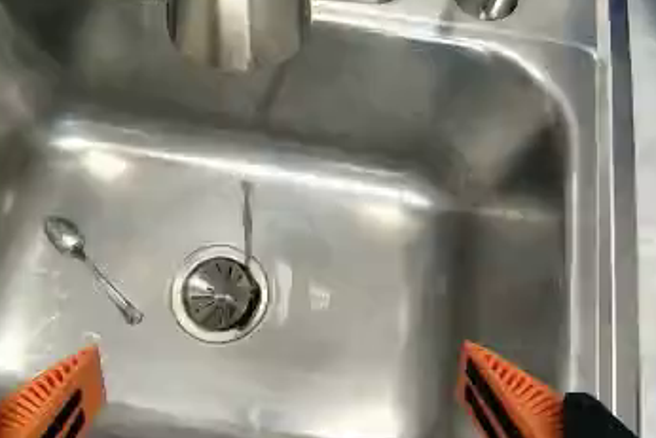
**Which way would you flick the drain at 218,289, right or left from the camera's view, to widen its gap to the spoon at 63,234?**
right

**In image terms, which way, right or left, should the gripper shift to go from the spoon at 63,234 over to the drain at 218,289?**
right

